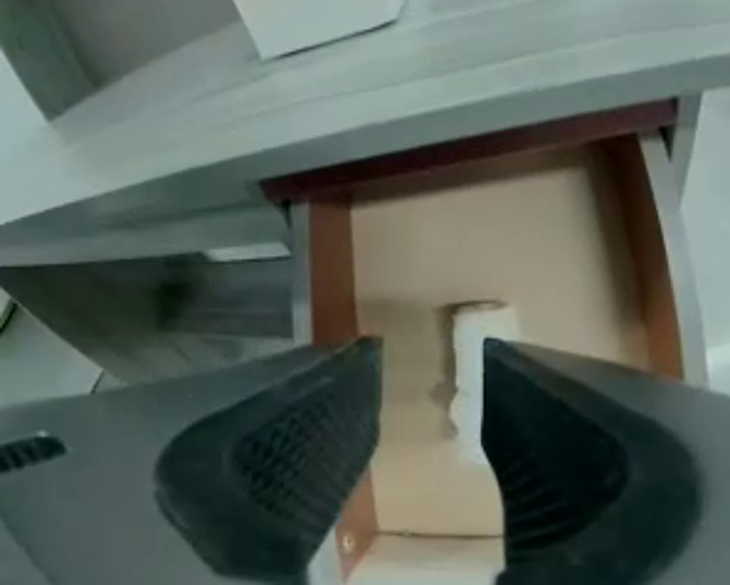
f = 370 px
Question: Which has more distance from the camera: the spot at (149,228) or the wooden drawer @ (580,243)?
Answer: spot at (149,228)

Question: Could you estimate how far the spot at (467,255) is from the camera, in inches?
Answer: 8.4

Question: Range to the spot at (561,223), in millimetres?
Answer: 193

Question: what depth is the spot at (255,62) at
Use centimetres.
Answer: 19.7

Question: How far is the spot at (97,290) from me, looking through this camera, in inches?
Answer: 26.3

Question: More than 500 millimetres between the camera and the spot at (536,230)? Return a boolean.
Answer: false

